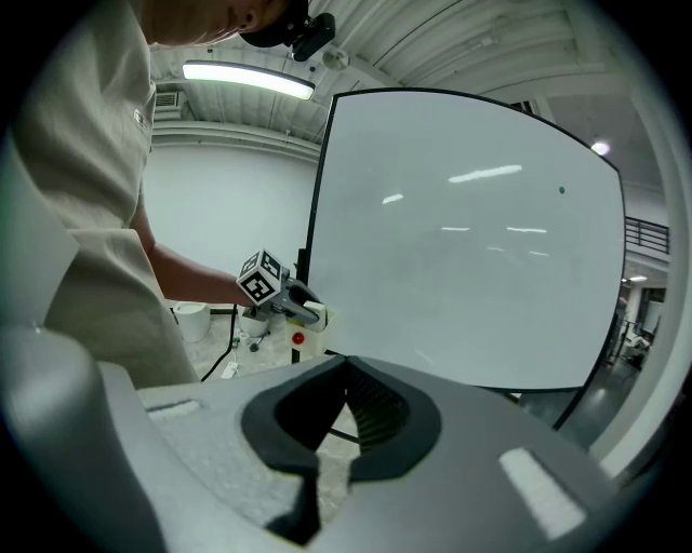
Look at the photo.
I need to know which of the spot at x=215, y=192 and the spot at x=303, y=200 is farther from the camera.
=> The spot at x=303, y=200
The spot at x=314, y=167 and the spot at x=248, y=346: which one is nearer to the camera?
=> The spot at x=248, y=346
Quick check: how far is the spot at x=215, y=192 from the spot at x=356, y=248?
=> Approximately 254 centimeters
Tell me which of the spot at x=285, y=351 and the spot at x=306, y=325 is more distant from the lens.
=> The spot at x=285, y=351
The spot at x=356, y=248 — depth?
=> Approximately 45 centimeters
Estimate the real-world distance between the spot at x=314, y=167 and the spot at x=248, y=346.
=> Approximately 278 centimeters
